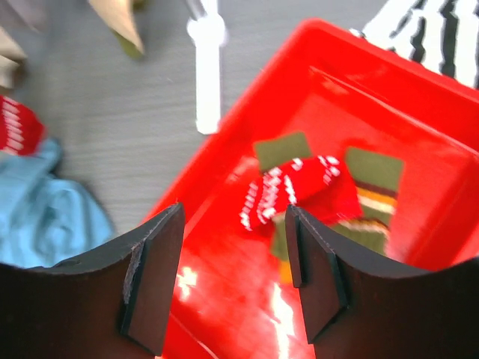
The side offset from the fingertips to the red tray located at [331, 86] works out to 13.3 cm right.
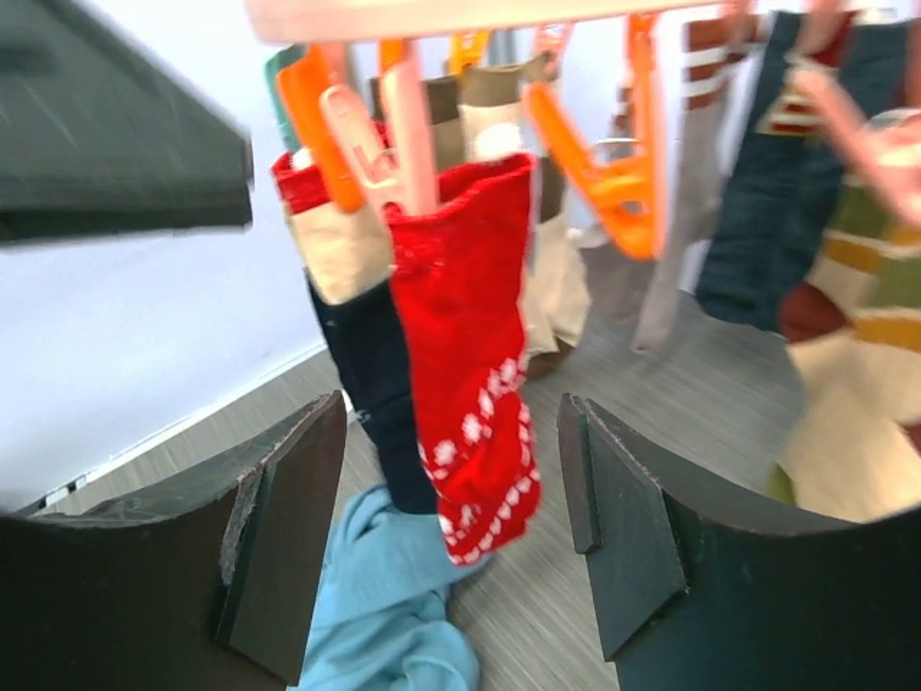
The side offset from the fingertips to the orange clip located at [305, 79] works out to 5.3 cm left.
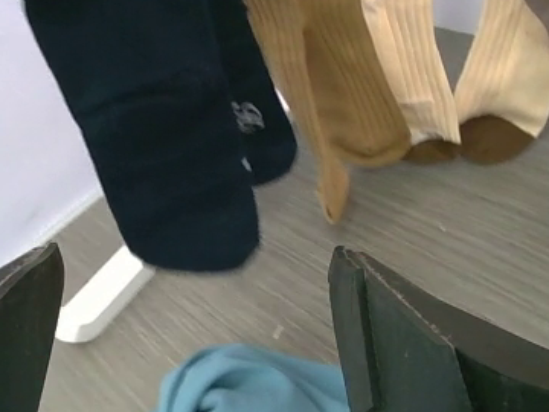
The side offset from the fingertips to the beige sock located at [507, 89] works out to 22.2 cm right.
